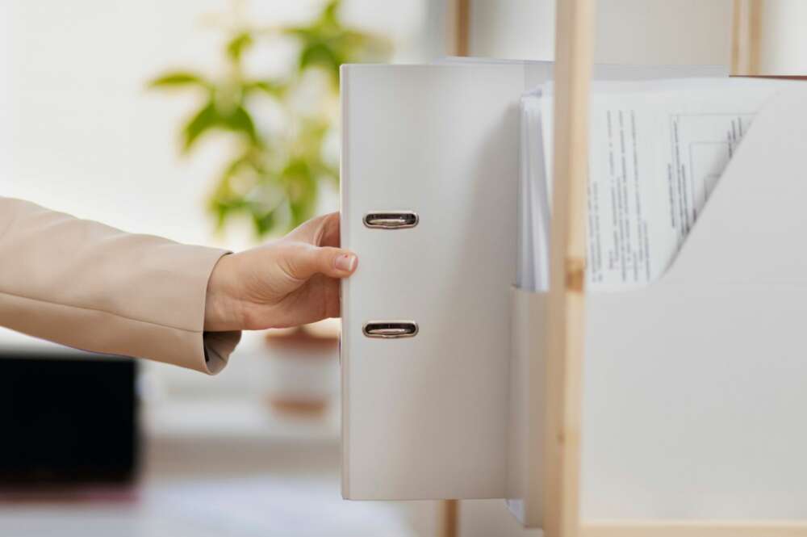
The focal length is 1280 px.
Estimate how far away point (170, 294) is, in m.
1.076
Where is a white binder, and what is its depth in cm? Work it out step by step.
Pixel: (441, 281)
Edge pixels: (431, 497), (450, 65)
Size in pixels = √((450 − 431)² + (497 − 65)²) = 432 px
Actual size ≈ 31.8 cm
Distance from the camera = focal length × actual size ÷ size in pixels = 1280 × 31.8 ÷ 432 = 94.2 cm
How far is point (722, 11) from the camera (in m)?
1.113
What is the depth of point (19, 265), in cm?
111.5
